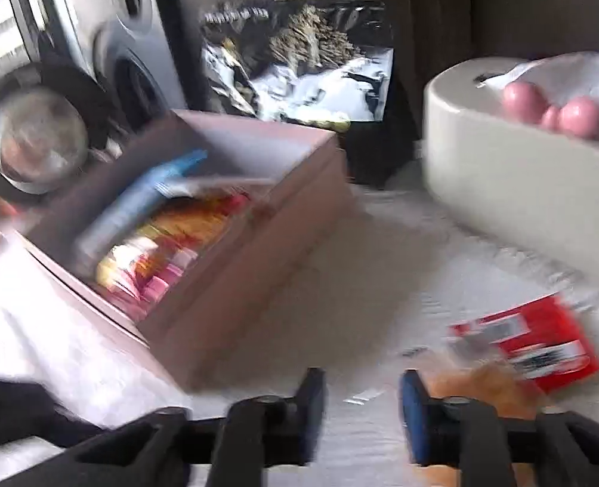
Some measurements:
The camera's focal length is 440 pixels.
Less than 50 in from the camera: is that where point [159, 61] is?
Yes

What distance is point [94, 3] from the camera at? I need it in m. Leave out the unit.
0.903

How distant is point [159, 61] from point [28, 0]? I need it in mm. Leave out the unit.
1292

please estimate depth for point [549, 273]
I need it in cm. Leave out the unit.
26.6

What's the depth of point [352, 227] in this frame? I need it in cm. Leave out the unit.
34.1

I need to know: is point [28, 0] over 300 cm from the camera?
No

